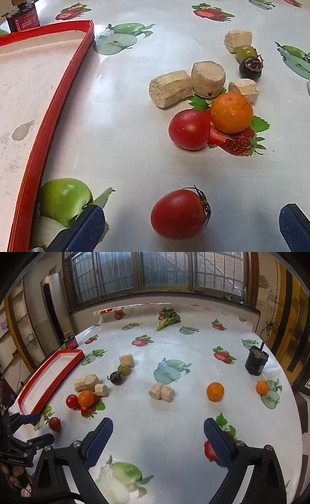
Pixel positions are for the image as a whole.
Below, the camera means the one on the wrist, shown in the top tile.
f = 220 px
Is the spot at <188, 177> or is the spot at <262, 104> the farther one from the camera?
spot at <262, 104>
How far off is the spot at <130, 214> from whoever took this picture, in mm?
142
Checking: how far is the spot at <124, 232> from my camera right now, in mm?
134
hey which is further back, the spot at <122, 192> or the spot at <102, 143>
spot at <102, 143>
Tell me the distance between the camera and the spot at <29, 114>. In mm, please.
201
